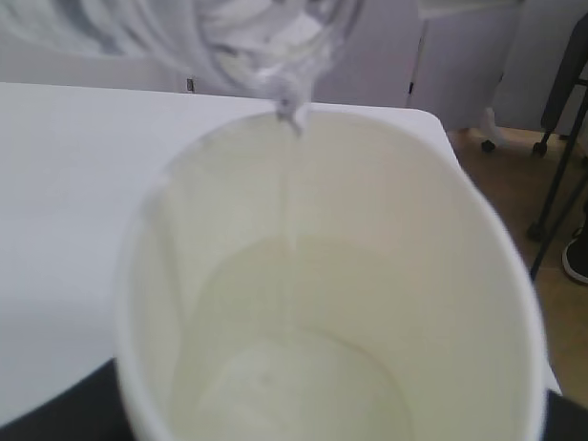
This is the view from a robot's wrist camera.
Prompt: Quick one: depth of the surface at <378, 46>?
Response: around 123.8 cm

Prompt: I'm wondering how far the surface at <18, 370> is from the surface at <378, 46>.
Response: around 117.9 cm

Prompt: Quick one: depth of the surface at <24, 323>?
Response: around 28.5 cm

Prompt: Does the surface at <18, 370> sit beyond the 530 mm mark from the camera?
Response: no

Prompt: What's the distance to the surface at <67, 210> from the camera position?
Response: around 36.6 cm

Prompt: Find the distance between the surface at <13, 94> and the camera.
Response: around 51.0 cm

